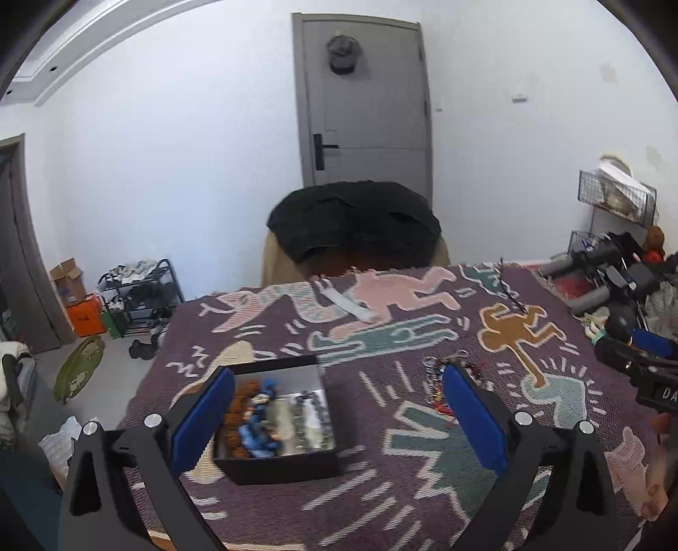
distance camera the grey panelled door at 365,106 135.4 centimetres
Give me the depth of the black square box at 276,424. 22.4 centimetres
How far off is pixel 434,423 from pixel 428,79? 197.7 centimetres
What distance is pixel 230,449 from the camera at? 18.4 centimetres
